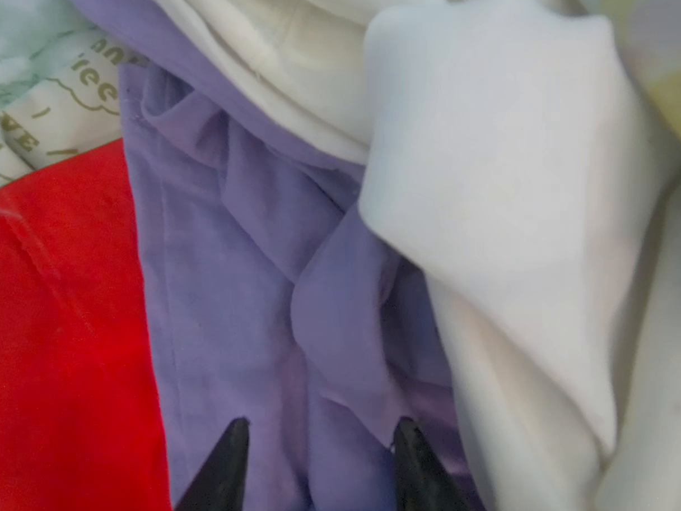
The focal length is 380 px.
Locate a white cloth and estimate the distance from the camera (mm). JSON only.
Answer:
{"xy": [480, 159], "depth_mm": 58}

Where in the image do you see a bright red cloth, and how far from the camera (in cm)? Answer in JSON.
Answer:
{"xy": [56, 333], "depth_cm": 12.1}

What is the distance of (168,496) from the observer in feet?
0.443

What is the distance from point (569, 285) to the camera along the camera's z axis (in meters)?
0.066

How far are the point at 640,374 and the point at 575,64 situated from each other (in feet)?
0.178

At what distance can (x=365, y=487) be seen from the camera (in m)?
0.132

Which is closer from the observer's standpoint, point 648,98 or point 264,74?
point 648,98

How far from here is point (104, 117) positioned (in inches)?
5.28

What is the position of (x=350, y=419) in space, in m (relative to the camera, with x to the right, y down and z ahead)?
(0.003, 0.051, 0.132)

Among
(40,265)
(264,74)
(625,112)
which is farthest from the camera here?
(40,265)

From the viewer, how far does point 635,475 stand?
74 millimetres

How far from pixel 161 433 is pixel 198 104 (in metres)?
0.107

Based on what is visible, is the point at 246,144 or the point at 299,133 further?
the point at 246,144

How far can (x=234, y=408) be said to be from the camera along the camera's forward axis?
12.6cm

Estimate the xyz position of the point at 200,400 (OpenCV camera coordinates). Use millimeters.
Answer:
(-47, 45, 125)

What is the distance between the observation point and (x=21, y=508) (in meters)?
0.115

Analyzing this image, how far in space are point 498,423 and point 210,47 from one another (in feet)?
0.329

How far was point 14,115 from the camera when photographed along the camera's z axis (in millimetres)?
122

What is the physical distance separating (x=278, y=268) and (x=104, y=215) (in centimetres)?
6.5
